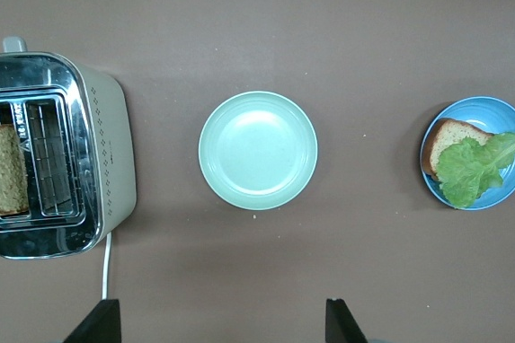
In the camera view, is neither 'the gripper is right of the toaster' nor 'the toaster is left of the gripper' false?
Yes

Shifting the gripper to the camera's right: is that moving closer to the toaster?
No

